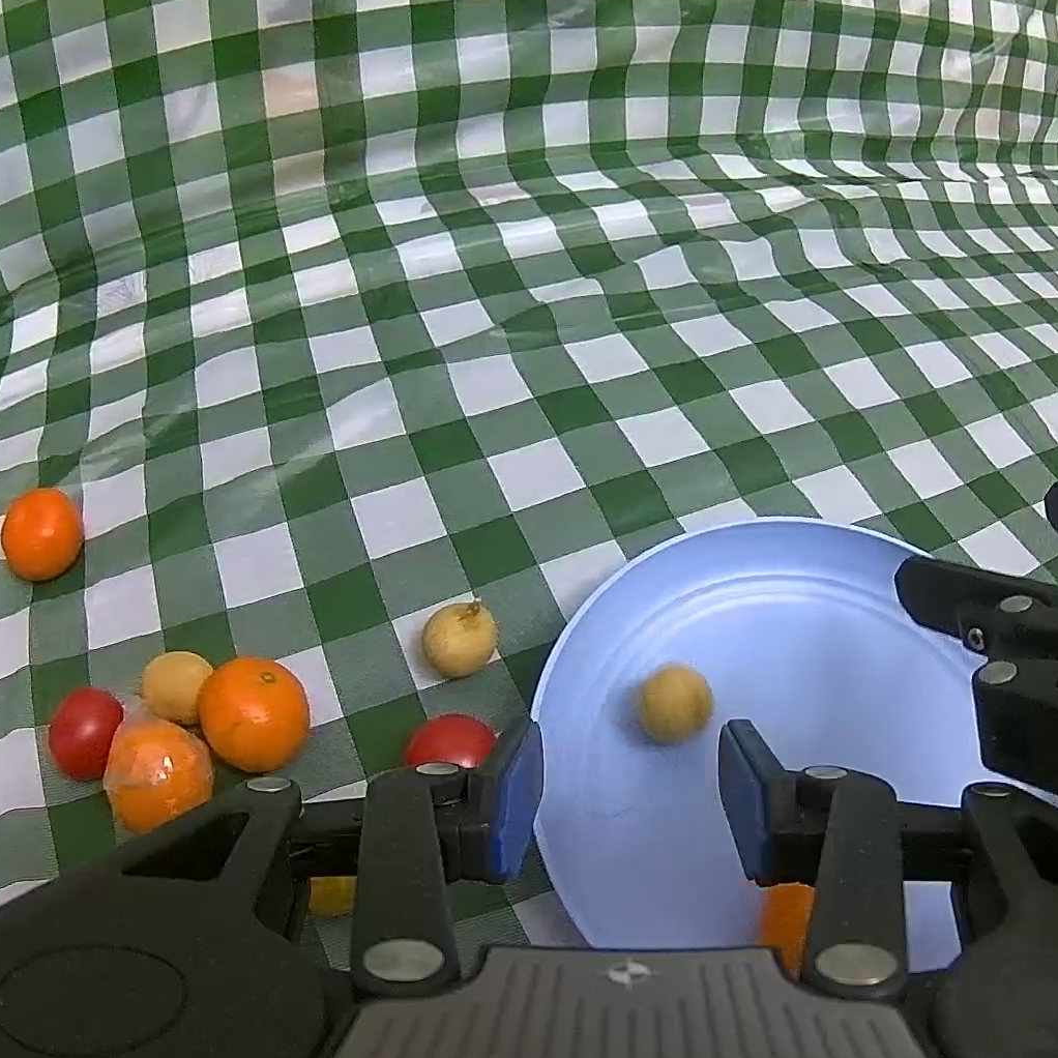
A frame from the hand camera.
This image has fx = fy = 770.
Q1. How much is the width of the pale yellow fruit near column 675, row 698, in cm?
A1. 2.5 cm

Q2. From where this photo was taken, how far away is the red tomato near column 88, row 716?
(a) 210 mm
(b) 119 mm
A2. a

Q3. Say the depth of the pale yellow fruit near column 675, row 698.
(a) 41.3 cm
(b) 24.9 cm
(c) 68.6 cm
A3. b

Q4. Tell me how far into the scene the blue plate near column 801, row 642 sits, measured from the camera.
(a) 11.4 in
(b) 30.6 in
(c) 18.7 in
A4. a

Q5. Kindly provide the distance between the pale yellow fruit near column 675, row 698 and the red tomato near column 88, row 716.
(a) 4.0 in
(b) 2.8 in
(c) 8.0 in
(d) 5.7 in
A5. c

